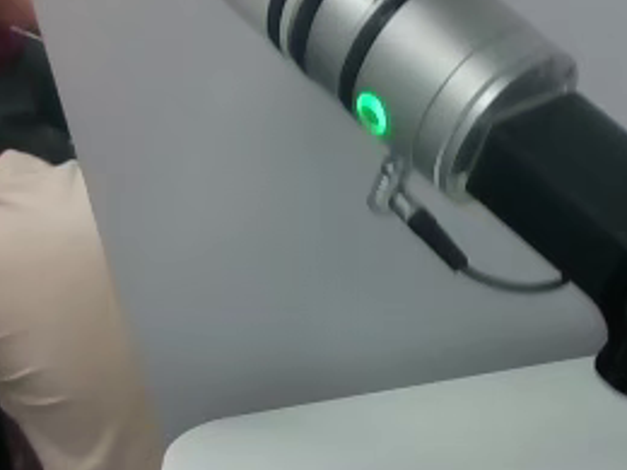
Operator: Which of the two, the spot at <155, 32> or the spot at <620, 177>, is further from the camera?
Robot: spot at <155, 32>
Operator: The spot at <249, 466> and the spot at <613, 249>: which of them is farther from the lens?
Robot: spot at <249, 466>
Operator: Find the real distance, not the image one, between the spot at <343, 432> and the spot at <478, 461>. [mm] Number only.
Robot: 79
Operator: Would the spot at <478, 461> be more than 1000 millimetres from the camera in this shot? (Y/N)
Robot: N.
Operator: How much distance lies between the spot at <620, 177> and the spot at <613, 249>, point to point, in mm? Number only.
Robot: 25
